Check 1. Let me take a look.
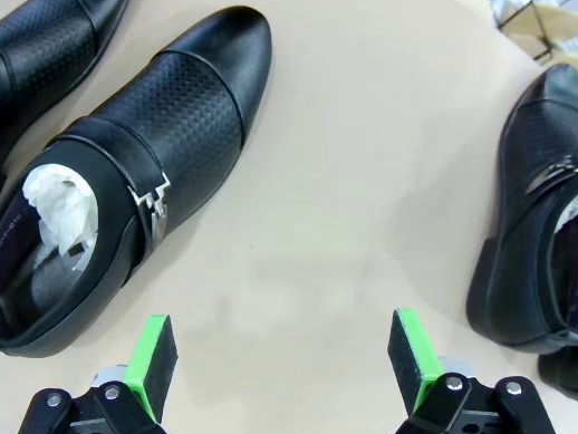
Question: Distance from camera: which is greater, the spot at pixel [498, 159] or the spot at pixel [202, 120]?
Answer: The spot at pixel [498, 159]

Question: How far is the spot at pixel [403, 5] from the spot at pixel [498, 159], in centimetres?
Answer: 15.6cm

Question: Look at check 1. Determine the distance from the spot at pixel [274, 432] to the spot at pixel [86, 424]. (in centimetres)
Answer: 21.4cm

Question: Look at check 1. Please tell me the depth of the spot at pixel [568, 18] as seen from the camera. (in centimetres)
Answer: 97.6cm

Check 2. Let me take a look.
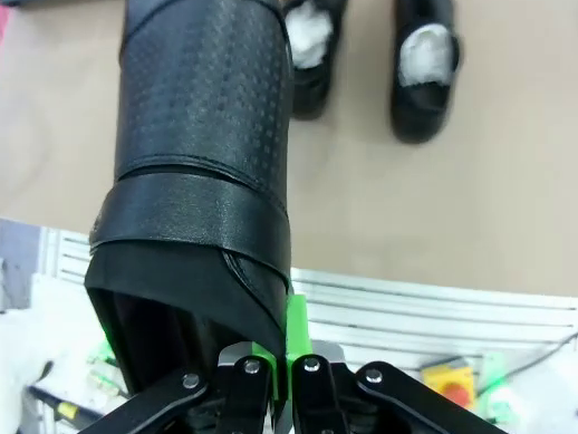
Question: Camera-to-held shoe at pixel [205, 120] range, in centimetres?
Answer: 11.8cm

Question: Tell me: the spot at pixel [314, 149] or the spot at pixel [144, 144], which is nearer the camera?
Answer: The spot at pixel [144, 144]

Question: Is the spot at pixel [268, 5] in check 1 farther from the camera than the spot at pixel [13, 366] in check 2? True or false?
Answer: False

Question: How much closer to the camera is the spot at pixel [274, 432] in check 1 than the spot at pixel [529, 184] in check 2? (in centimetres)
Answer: 20.0cm

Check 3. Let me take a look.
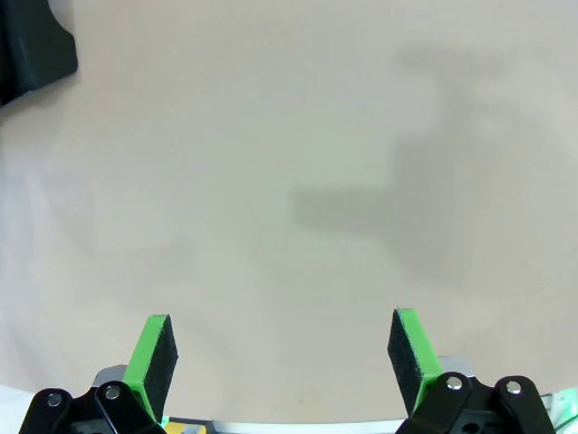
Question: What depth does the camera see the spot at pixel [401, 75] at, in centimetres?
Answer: 27.0cm

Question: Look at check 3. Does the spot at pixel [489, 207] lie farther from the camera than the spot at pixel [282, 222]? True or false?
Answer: False

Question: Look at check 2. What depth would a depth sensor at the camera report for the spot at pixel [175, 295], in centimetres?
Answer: 10.8cm

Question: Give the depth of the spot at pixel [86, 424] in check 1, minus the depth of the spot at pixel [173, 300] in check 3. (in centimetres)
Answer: -28.7cm

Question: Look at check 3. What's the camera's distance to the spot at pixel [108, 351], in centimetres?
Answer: 41.5cm

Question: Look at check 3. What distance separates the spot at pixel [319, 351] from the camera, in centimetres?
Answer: 34.5cm

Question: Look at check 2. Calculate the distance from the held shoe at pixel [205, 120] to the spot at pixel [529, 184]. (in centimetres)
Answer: 48.5cm

